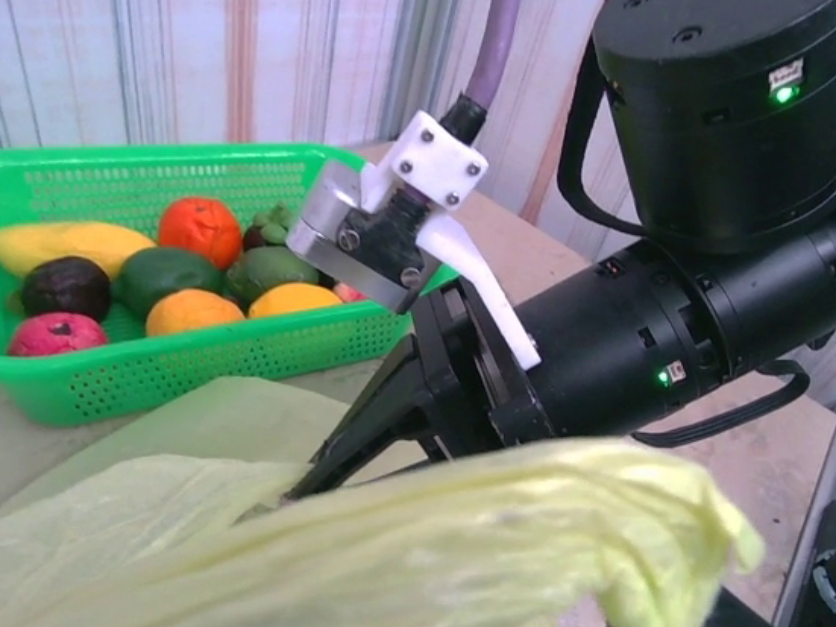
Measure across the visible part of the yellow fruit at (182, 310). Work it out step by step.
True size ~ 6.1 cm
Edge pixels: (148, 317), (232, 302)
Apparent size = sqrt((232 - 148)**2 + (317 - 302)**2) = 85 px
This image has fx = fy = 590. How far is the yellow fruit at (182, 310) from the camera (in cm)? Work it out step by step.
Depth = focal length * true size / apparent size = 590 * 6.1 / 85 = 42.3 cm
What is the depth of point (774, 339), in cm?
17.8
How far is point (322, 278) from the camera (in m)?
0.548
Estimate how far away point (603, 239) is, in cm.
82.8
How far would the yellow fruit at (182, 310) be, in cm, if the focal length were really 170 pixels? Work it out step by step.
Depth = focal length * true size / apparent size = 170 * 6.1 / 85 = 12.2 cm
